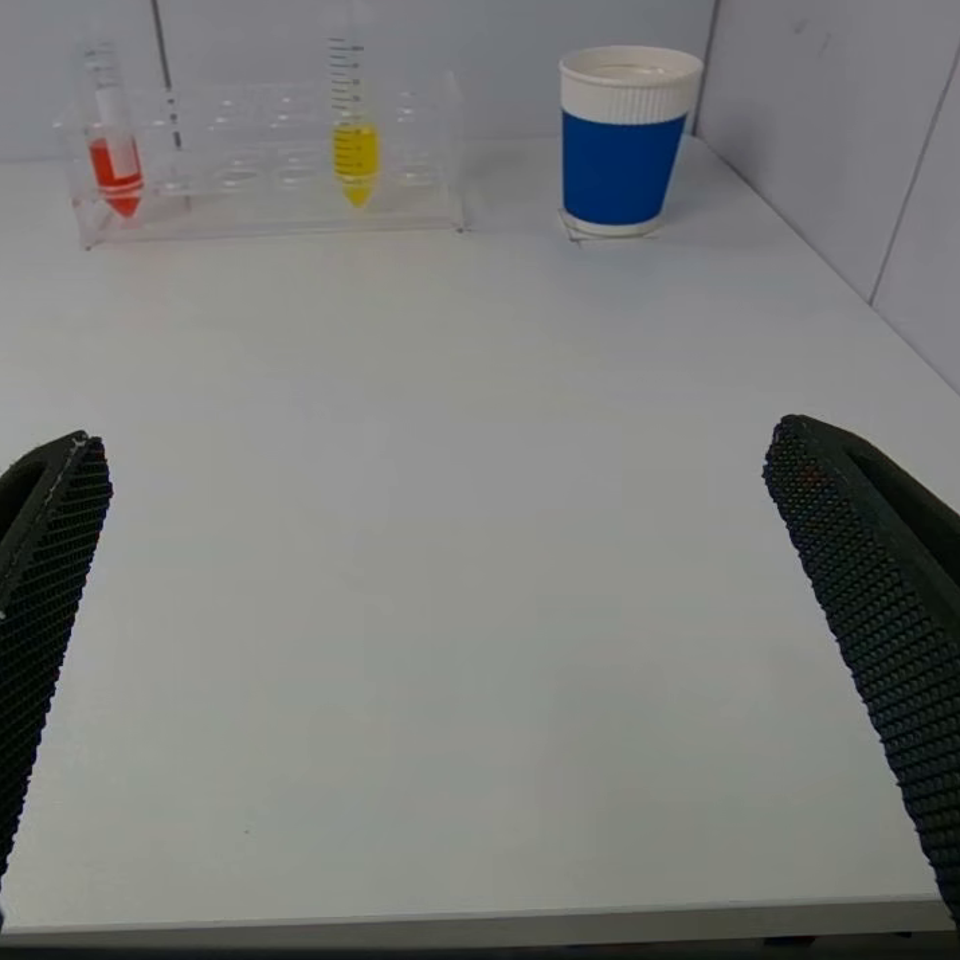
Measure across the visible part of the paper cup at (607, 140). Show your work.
Actual size ≈ 6.4 cm
Opposite edges: (563, 140), (680, 140)
Apparent size = 680 − 563 = 117 px
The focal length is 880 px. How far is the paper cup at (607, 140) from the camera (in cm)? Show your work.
Depth = focal length × actual size / apparent size = 880 × 6.4 / 117 = 48.1 cm
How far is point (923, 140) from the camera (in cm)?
39.6
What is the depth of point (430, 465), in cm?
35.2
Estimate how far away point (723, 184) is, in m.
0.580
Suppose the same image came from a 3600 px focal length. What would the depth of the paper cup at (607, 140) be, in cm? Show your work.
Depth = focal length × actual size / apparent size = 3600 × 6.4 / 117 = 196.9 cm
